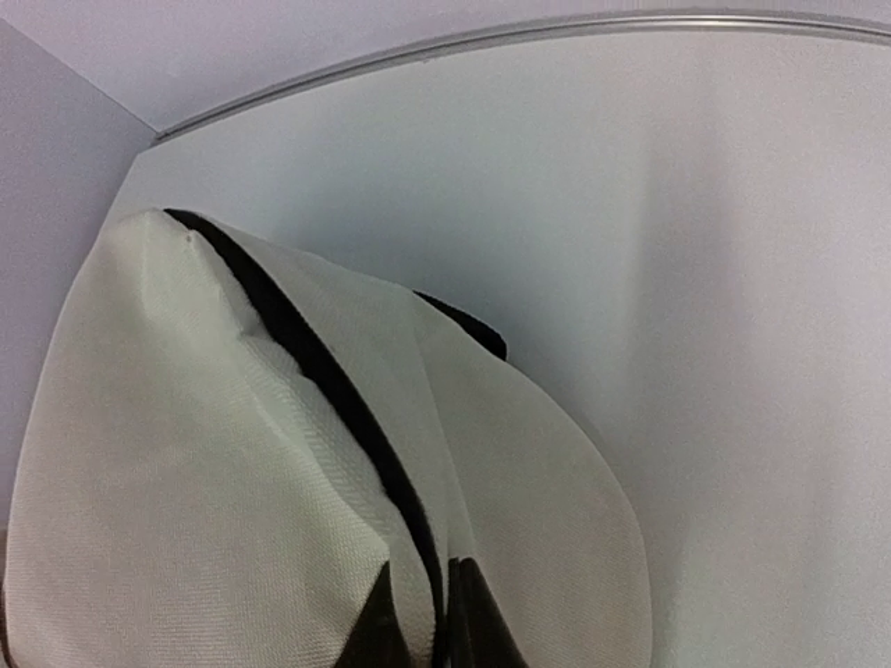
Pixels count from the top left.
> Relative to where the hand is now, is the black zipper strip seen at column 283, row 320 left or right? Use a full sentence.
The black zipper strip seen at column 283, row 320 is positioned to the gripper's left.
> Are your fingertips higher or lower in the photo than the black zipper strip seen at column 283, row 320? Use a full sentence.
The fingertips are lower in the photo.
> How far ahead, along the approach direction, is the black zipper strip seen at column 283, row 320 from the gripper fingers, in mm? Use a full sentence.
The black zipper strip seen at column 283, row 320 lies ahead of the gripper tips, along the gripper axis, by 33 mm.
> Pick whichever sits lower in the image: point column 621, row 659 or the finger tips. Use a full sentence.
In the image, point column 621, row 659 appears lower than the finger tips.
